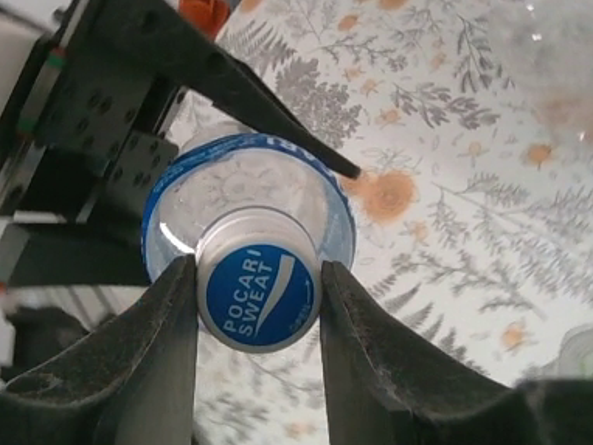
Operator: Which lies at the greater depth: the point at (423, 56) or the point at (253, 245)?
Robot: The point at (423, 56)
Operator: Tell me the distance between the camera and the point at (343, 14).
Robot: 62.8 centimeters
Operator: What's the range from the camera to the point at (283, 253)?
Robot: 13.5 centimeters
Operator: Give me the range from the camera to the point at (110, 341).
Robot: 9.2 centimeters
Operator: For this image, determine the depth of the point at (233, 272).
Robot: 13.5 centimeters
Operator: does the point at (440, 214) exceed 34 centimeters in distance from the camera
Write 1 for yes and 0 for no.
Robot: 1
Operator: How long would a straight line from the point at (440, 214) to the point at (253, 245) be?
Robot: 35.8 centimeters
